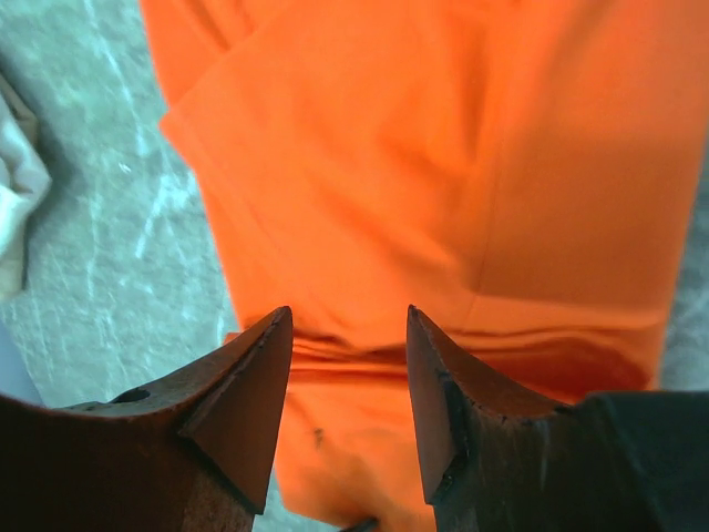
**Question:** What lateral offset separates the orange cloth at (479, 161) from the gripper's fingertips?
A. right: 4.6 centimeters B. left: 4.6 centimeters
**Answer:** A. right: 4.6 centimeters

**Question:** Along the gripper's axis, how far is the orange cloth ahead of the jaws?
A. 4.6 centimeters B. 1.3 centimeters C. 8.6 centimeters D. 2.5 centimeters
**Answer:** A. 4.6 centimeters

